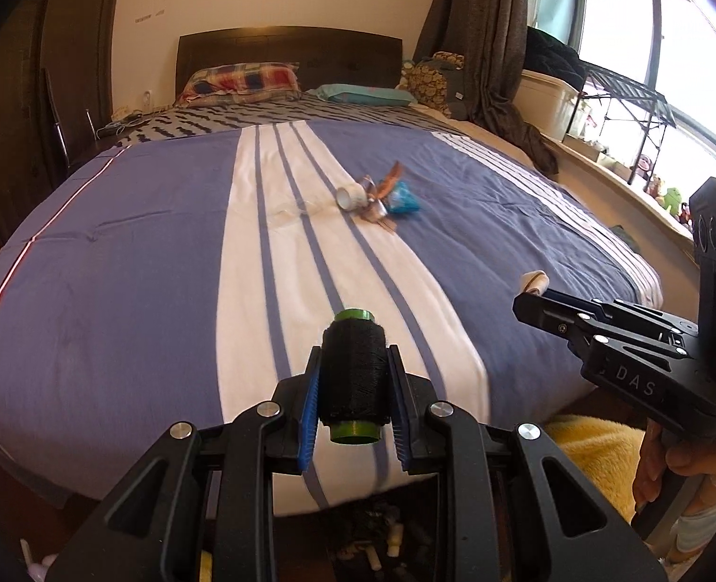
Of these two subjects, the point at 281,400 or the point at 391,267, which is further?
the point at 391,267

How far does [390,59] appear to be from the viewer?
1510mm

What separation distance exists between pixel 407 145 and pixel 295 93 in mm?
943

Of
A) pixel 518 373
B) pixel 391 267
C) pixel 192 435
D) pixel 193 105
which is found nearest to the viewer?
pixel 192 435

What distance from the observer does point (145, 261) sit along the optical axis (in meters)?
0.261

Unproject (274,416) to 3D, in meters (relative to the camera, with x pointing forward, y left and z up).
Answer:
(0.073, 0.023, -0.035)

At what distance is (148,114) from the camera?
48.18 inches

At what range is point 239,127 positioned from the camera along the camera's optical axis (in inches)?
31.22

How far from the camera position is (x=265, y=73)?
1135 mm

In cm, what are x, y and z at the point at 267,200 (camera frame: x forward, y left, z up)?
(38.4, 12.8, 12.8)

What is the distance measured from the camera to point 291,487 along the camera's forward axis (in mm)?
169

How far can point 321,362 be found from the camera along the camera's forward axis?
0.362ft

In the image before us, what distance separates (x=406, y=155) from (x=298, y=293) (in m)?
0.508

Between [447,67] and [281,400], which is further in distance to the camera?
[447,67]

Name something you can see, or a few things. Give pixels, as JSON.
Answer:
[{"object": "black thread spool", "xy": [353, 372]}]

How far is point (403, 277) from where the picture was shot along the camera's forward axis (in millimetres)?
280

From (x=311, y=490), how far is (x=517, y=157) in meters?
1.289

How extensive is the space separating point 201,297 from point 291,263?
0.096m
